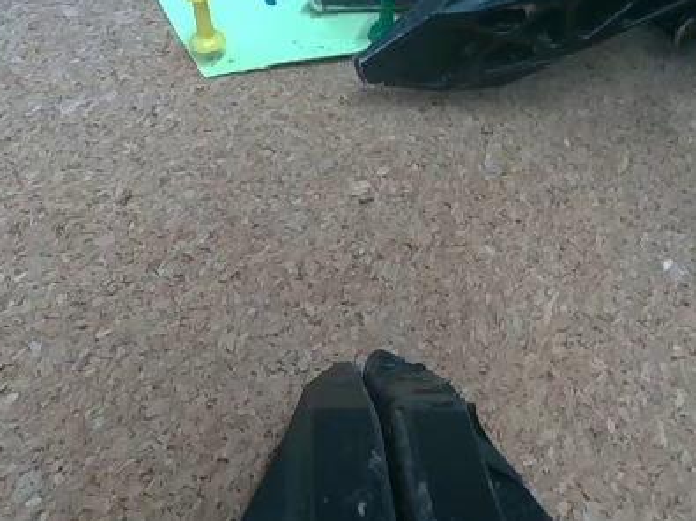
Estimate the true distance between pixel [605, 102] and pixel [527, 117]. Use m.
0.021 meters
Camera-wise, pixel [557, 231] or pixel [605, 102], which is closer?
pixel [557, 231]
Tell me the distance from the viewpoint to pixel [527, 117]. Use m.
0.154 meters
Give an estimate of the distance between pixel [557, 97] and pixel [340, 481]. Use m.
0.119 meters
